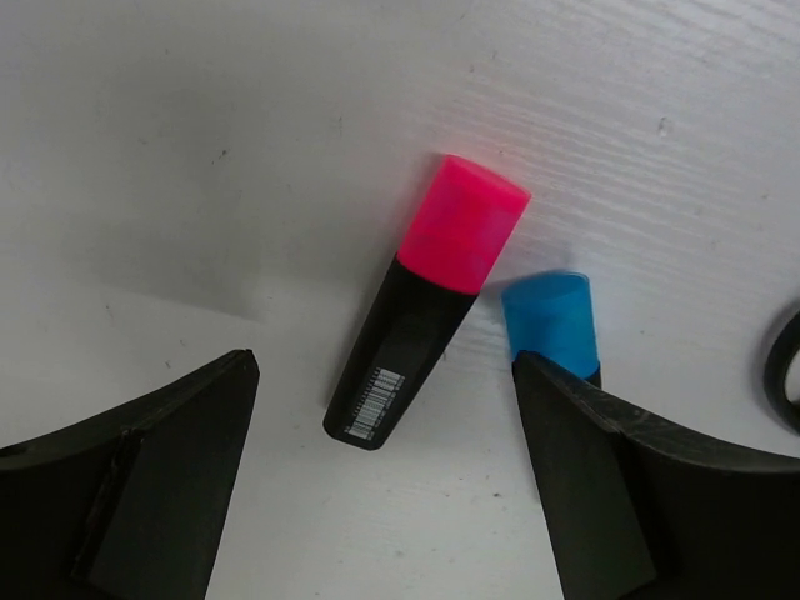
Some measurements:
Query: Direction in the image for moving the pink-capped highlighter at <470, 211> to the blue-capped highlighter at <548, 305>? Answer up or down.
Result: down
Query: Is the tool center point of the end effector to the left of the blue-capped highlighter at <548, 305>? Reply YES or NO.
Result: YES
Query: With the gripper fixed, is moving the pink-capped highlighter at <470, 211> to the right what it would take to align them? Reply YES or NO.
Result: NO
